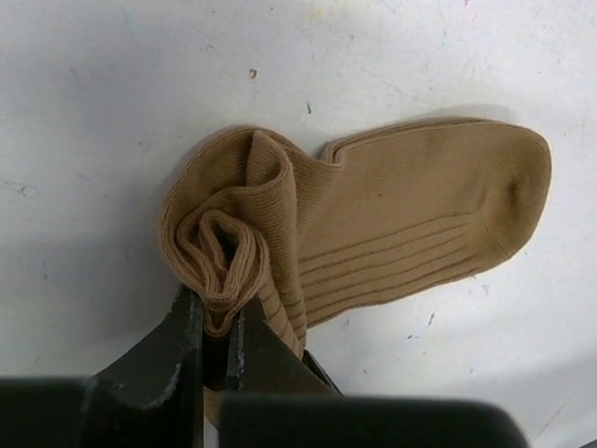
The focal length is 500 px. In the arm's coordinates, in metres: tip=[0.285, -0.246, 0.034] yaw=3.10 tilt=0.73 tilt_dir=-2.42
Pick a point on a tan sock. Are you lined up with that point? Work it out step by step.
Tan sock: pixel (404, 210)
Spot straight below the gripper: (189, 263)
Offset right in the picture: about 0.098 m
Offset up in the picture: about 0.002 m
Picture right, in the arm's axes = (cos(yaw), sin(yaw)) = (cos(3.10), sin(3.10)) = (-0.999, 0.042)
Picture up, in the arm's axes = (-sin(yaw), cos(yaw)) = (-0.042, -0.999)
Move = offset right * picture right + offset up * picture up = 0.098 * (-0.999, 0.042) + 0.002 * (-0.042, -0.999) = (-0.098, 0.002) m
New position = tip + move = (0.285, -0.246) + (-0.098, 0.002) = (0.187, -0.244) m
Length of the move = sqrt((-0.098)^2 + 0.002^2) = 0.098 m
Lined up (within 0.02 m)? 0.098 >= 0.02, so no
